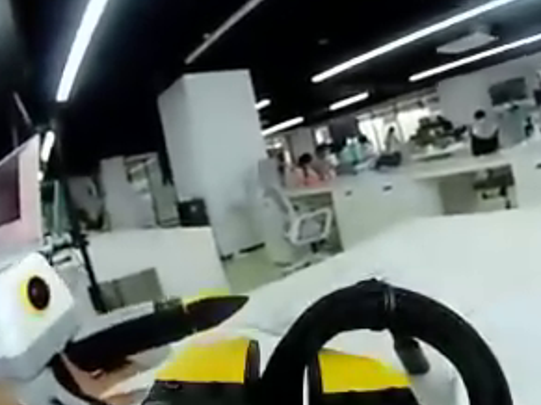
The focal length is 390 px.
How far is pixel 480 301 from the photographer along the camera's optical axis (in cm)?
45.1

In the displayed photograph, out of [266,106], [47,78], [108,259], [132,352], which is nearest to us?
[132,352]

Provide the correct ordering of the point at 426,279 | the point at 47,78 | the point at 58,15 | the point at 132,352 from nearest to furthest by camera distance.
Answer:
1. the point at 132,352
2. the point at 426,279
3. the point at 58,15
4. the point at 47,78

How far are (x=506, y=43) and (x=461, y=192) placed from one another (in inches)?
113.26

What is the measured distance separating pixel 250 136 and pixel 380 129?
1.70 metres

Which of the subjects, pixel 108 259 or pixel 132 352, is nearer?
pixel 132 352

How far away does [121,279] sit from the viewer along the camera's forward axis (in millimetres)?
1982

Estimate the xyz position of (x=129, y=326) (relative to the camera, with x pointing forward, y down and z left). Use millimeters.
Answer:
(260, 90, 102)

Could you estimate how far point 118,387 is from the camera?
0.840 ft

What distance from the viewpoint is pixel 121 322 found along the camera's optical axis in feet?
0.85

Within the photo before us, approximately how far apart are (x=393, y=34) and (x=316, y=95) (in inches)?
52.90

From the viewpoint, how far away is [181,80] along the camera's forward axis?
4714 mm

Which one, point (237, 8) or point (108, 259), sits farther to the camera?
point (237, 8)

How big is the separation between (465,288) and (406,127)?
4.79m

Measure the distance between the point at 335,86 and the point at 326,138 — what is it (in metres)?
0.75

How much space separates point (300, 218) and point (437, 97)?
298.4cm

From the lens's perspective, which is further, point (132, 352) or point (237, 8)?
point (237, 8)

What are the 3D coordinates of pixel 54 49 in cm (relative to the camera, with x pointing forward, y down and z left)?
(340.2, -154.8, 227.0)

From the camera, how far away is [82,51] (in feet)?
10.92

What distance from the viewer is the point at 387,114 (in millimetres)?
4984

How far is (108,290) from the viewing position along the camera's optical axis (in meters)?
1.93

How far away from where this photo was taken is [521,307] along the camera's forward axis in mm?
391

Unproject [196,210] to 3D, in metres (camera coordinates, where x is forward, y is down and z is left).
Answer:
(4.813, 0.109, 0.925)
